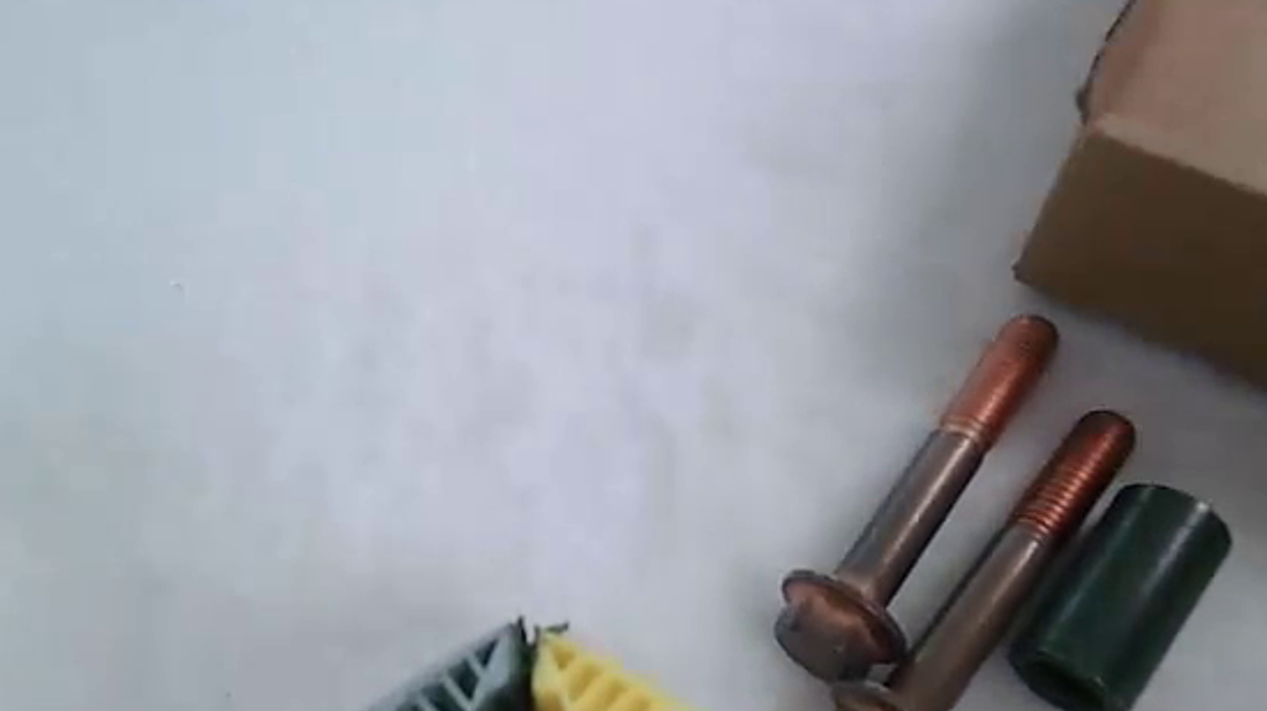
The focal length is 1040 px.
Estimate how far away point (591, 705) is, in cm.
11.3
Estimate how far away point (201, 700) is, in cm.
16.9
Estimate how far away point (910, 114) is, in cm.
20.2
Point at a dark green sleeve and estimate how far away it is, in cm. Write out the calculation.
Pixel: (1122, 599)
Edge pixels: (1050, 704), (1181, 492)
Apparent size = sqrt((1181 - 1050)^2 + (704 - 492)^2) = 249 px
Real size ≈ 3.7 cm
Distance = focal length * real size / apparent size = 1040 * 3.7 / 249 = 15.5 cm
